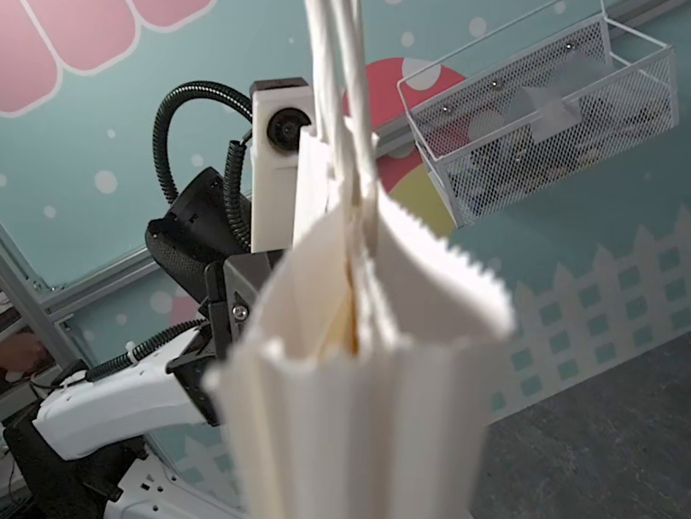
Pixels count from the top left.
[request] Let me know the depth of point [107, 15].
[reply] ~26.6 inches
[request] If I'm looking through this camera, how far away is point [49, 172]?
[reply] ~28.6 inches
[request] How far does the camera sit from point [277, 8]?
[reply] ~26.9 inches
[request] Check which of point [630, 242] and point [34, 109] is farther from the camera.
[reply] point [630, 242]
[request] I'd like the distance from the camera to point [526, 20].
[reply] ~27.5 inches
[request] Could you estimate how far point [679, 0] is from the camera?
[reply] ~27.3 inches
